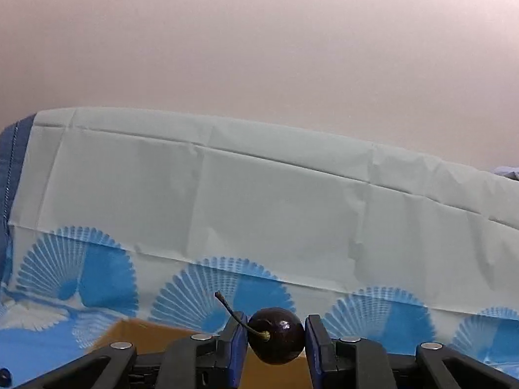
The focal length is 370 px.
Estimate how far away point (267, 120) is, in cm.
82.4
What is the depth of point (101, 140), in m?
0.658
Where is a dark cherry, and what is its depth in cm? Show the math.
Position in the image: (275, 342)
Edge pixels: (272, 307), (280, 365)
Size in the image = sqrt((280 - 272)^2 + (365 - 307)^2) = 59 px
True size: about 2.1 cm
Depth = focal length * true size / size in the image = 370 * 2.1 / 59 = 13.2 cm
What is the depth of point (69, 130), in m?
0.654
